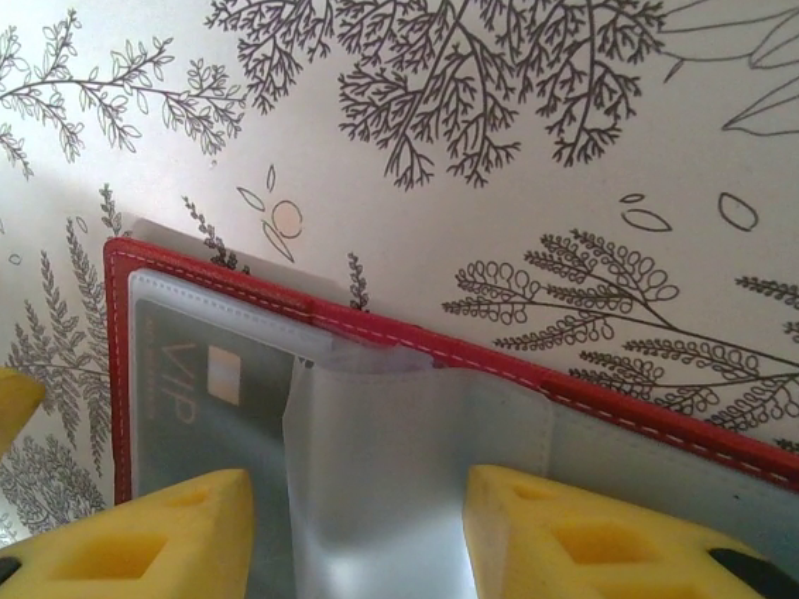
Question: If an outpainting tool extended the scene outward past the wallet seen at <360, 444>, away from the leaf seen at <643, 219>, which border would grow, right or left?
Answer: left

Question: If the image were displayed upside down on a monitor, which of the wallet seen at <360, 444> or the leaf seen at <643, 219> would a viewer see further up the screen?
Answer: the wallet

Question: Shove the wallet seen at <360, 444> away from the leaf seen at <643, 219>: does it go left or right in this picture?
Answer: left

